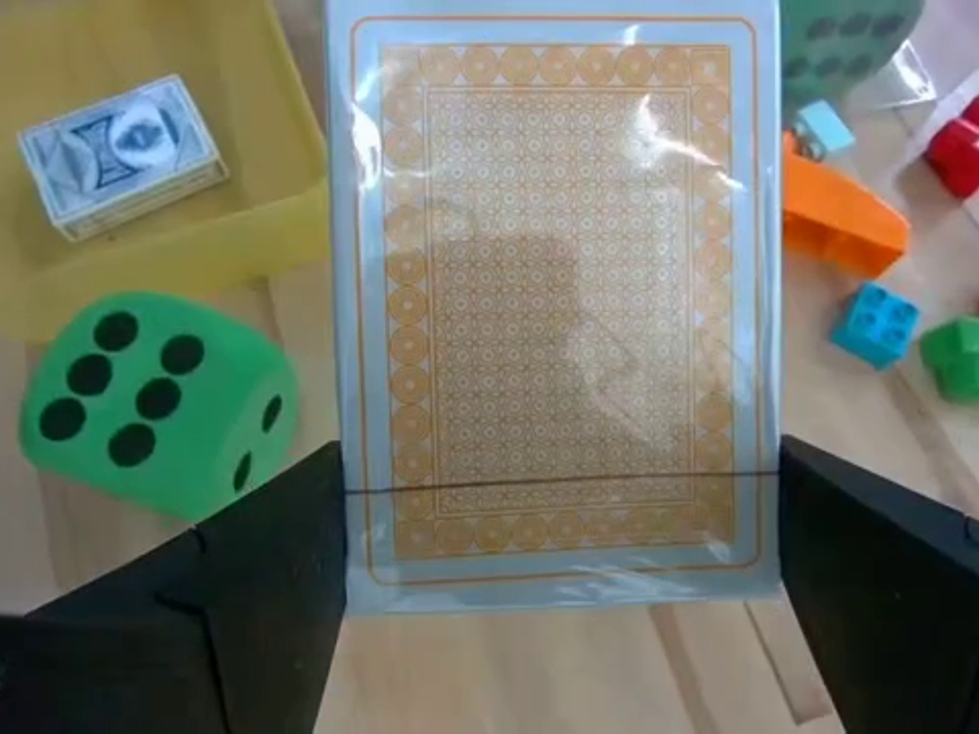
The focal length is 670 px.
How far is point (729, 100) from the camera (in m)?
0.094
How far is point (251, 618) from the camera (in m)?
0.067
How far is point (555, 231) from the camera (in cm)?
9.4
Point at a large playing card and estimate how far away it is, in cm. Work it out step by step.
Pixel: (557, 215)
Endpoints: (337, 306), (776, 306)
Size in pixels = 776 - 337 = 439 px
True size ≈ 6.3 cm
Distance from the camera = focal length * true size / size in pixels = 670 * 6.3 / 439 = 9.6 cm
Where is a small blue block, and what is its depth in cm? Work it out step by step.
Pixel: (873, 329)
Endpoints: (859, 358), (896, 296)
Size in pixels = sqrt((896 - 859)^2 + (358 - 296)^2) = 72 px
True size ≈ 3.7 cm
Distance from the camera = focal length * true size / size in pixels = 670 * 3.7 / 72 = 34.4 cm
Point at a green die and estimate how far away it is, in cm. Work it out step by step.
Pixel: (158, 414)
Endpoints: (43, 357), (289, 449)
Size in pixels = sqrt((289 - 43)^2 + (449 - 357)^2) = 263 px
True size ≈ 10.5 cm
Distance from the camera = focal length * true size / size in pixels = 670 * 10.5 / 263 = 26.7 cm
